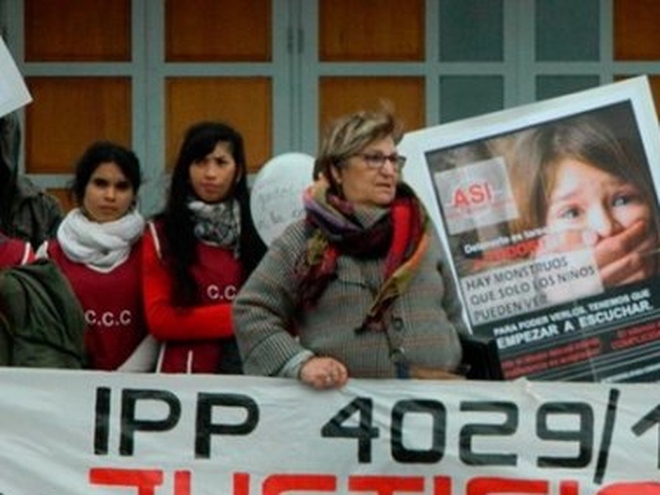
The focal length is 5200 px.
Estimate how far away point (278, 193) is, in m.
15.70
